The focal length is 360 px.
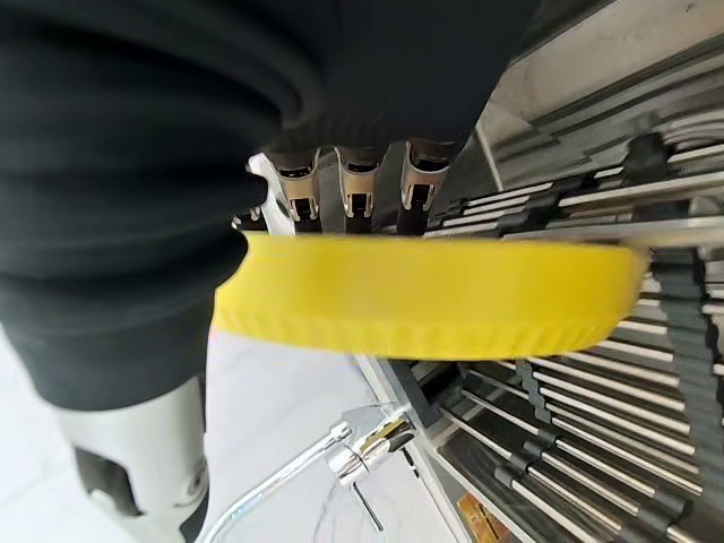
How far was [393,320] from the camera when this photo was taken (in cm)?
11.6

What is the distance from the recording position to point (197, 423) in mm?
78

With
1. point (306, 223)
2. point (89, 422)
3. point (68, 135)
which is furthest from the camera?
point (306, 223)

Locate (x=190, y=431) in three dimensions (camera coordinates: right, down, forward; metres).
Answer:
(-0.033, 0.030, 0.077)

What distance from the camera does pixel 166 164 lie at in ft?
0.163

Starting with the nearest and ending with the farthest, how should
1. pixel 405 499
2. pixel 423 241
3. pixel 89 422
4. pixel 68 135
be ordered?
1. pixel 68 135
2. pixel 89 422
3. pixel 423 241
4. pixel 405 499

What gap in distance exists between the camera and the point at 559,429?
301mm

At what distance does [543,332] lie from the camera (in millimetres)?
119

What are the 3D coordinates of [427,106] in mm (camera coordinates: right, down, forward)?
(19, -42, 82)

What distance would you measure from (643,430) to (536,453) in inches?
3.37

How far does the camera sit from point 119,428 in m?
0.065

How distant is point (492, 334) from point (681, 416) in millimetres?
183

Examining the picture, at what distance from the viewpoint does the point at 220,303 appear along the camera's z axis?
0.133 m

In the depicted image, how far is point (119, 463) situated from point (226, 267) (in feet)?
0.141

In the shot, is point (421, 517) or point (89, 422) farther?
point (421, 517)

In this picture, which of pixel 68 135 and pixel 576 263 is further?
pixel 576 263

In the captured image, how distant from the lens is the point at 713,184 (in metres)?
0.111

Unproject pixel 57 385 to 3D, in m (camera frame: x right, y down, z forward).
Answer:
(-0.049, 0.016, 0.061)

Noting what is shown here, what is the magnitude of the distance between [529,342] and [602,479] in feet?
0.703

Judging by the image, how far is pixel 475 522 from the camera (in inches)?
18.45

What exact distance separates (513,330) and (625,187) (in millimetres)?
75

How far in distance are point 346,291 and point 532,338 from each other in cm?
6.4

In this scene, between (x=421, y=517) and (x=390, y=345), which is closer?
(x=390, y=345)
